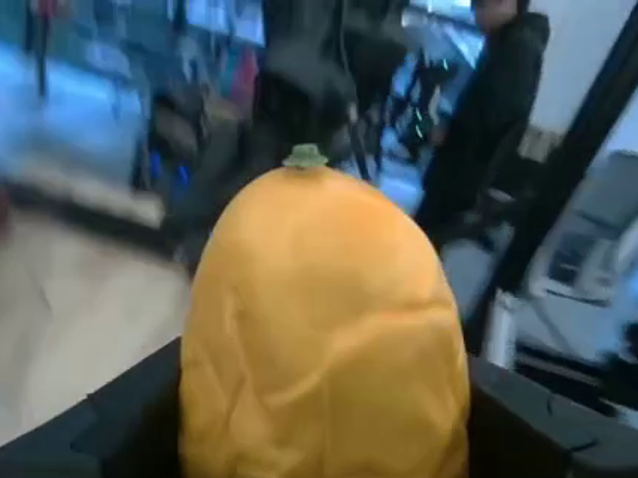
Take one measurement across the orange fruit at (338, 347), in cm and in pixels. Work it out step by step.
Physical size ≈ 4.7 cm
Endpoints: (182, 347), (464, 347)
Size in the image = 464 − 182 = 282 px
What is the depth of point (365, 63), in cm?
33.0
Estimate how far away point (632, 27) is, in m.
0.495
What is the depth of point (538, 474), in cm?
6.4
